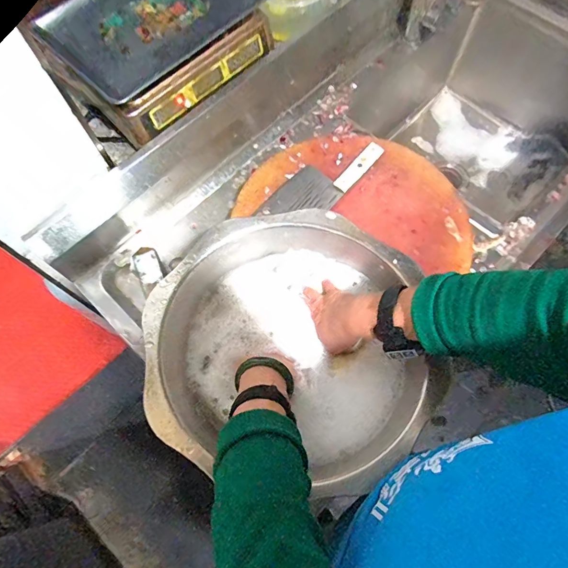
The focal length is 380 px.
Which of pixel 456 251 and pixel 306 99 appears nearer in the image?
pixel 456 251

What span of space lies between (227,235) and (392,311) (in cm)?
25.1

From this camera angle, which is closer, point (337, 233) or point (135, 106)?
point (337, 233)

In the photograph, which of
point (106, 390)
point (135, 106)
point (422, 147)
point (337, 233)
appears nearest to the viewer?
point (337, 233)

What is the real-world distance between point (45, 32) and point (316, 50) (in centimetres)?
49.0

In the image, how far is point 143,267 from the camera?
67.3 centimetres

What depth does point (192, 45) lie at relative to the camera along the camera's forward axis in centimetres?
68.0

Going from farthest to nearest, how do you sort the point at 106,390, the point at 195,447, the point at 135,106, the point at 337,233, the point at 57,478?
the point at 106,390 > the point at 57,478 > the point at 135,106 > the point at 337,233 > the point at 195,447

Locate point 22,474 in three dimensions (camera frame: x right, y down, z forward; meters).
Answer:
(-0.872, 0.641, 1.222)

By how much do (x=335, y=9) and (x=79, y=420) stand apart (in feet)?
4.871

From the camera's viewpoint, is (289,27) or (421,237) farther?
(289,27)

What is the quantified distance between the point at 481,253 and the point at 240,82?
0.544 metres

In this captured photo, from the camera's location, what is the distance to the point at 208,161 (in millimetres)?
761

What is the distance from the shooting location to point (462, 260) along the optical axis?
2.098ft

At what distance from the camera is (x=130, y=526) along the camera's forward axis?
4.001 ft

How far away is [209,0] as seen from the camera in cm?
70.7

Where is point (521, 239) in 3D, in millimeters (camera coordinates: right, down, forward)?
(429, -75, 701)

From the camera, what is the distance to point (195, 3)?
0.705 meters

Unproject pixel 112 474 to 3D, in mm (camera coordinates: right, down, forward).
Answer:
(-605, 677, 1292)

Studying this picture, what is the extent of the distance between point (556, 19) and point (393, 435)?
1.023m

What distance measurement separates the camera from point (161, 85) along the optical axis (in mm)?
662

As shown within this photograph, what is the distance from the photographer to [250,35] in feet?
2.355

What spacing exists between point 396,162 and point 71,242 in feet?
1.932
